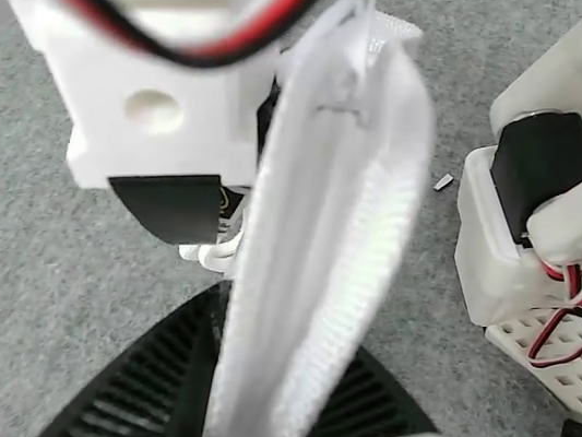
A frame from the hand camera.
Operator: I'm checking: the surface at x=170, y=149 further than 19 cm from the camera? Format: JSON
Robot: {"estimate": false}
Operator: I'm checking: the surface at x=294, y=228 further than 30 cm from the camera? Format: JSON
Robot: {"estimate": false}
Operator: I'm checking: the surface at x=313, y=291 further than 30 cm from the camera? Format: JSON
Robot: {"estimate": false}
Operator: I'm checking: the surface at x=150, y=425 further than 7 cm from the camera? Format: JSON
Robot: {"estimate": true}
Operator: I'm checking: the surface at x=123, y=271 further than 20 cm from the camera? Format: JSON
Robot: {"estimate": true}
